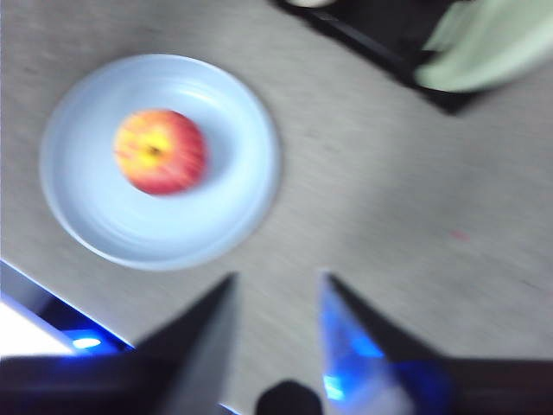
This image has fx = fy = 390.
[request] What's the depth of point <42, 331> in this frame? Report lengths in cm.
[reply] 34.4 centimeters
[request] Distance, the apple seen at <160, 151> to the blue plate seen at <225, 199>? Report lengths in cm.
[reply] 8.4 centimeters
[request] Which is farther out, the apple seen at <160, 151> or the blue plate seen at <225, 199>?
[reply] the blue plate
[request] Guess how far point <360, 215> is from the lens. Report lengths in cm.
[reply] 38.9 centimeters
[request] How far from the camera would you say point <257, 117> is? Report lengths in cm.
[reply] 37.6 centimeters
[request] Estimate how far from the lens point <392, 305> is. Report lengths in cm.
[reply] 37.8 centimeters
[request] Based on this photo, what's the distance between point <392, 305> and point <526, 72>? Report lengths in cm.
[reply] 30.3 centimeters
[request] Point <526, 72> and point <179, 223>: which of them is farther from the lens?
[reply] point <526, 72>
